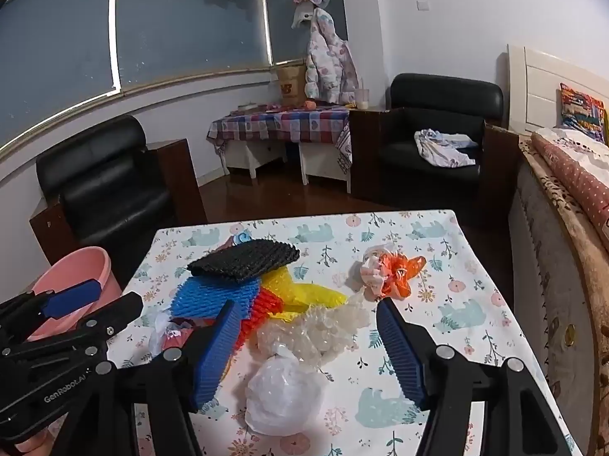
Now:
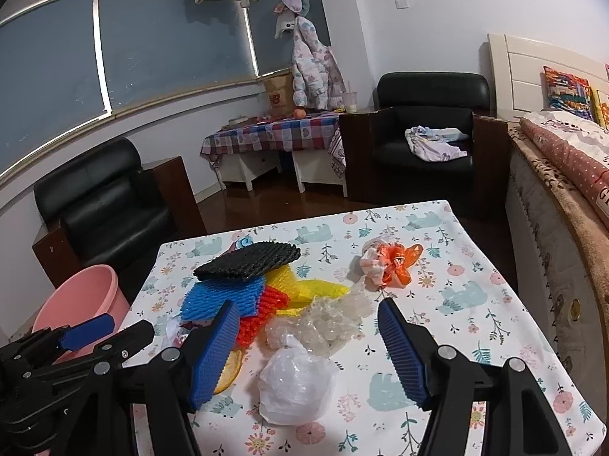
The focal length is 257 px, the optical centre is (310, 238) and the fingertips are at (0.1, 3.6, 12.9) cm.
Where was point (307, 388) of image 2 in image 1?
[295, 402]
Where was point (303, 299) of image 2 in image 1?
[299, 303]
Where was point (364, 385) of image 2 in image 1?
[353, 400]
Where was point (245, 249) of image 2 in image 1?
[242, 246]
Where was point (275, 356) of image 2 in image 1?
[265, 366]
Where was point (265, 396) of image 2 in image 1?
[251, 404]
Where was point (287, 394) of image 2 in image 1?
[274, 407]
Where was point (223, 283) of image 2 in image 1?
[216, 282]
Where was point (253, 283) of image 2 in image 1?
[247, 285]
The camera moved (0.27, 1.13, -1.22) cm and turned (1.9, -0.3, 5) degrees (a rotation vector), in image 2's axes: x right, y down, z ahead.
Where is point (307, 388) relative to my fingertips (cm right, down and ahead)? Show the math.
Same point in image 1: (295, 402)
Lens distortion: too large to triangulate
Depth ≈ 14.7 cm
Right of the camera ≈ -0.2 cm
Down from the camera ≈ 9.8 cm
Offset = (right, down, depth) − fingertips = (-0.2, 9.8, 14.7) − (0.1, 3.6, 12.9) = (-0.3, 6.2, 1.8) cm
Between the fingers? no
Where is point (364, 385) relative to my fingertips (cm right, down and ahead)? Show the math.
Same point in image 1: (353, 400)
Lens distortion: too large to triangulate
Depth ≈ 18.5 cm
Right of the camera ≈ 4.5 cm
Down from the camera ≈ 12.3 cm
Offset = (right, down, depth) − fingertips = (4.5, 12.3, 18.5) − (0.1, 3.6, 12.9) = (4.4, 8.7, 5.6) cm
Between the fingers? no
